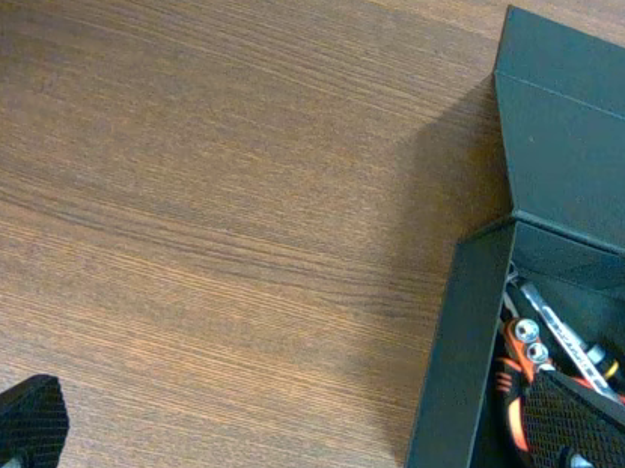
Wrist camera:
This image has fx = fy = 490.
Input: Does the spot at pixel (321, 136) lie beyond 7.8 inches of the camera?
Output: Yep
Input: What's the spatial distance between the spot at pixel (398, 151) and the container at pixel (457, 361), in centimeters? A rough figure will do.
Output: About 18 centimeters
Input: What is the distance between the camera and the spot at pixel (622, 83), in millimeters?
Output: About 466 millimeters
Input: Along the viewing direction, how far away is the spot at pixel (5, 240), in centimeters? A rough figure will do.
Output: About 34 centimeters
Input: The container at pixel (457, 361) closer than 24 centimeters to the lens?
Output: Nope
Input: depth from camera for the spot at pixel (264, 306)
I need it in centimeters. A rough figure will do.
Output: About 36 centimeters
